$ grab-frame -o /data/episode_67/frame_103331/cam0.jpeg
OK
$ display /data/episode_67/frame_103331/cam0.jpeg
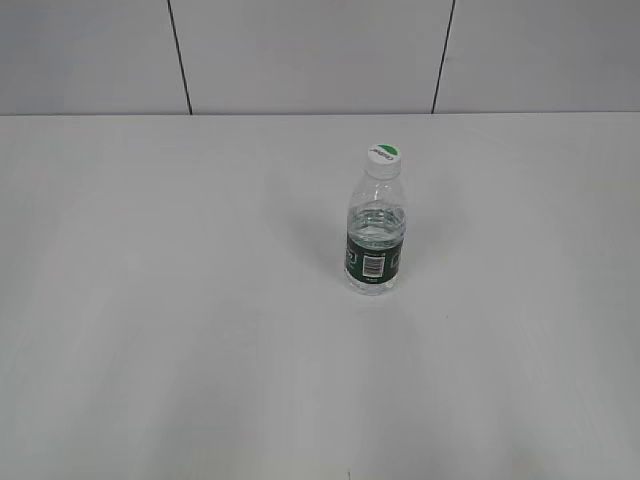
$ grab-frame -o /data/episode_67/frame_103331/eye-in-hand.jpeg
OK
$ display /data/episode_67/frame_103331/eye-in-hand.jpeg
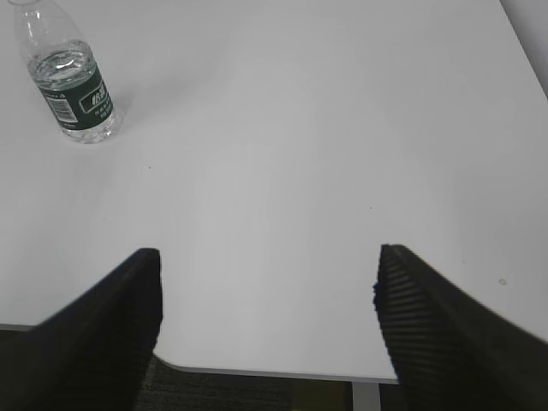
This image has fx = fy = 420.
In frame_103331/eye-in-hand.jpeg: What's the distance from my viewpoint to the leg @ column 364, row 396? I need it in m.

That's 0.371 meters.

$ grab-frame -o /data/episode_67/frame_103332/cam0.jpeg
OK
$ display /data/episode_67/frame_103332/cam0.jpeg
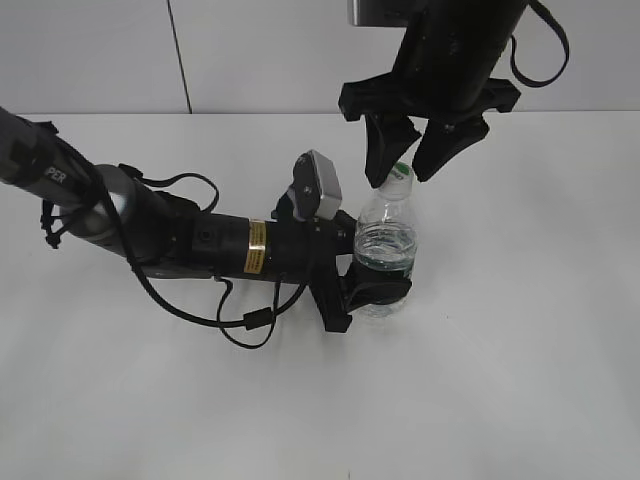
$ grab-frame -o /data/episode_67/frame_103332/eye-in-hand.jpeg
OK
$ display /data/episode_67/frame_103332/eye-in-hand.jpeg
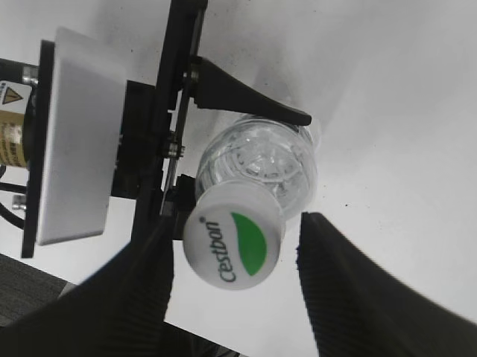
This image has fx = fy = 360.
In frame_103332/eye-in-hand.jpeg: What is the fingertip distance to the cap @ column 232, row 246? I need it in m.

Close to 0.016 meters.

